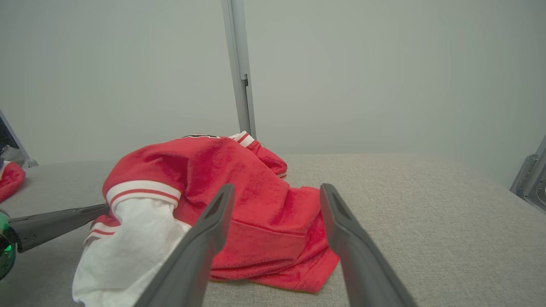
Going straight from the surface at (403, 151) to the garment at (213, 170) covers 71.2 centimetres.
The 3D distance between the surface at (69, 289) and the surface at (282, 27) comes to 68.3 centimetres.
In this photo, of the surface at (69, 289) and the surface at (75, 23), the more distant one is the surface at (75, 23).
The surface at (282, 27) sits 58.4 centimetres from the camera.
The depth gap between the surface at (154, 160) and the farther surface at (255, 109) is 50.6 centimetres.
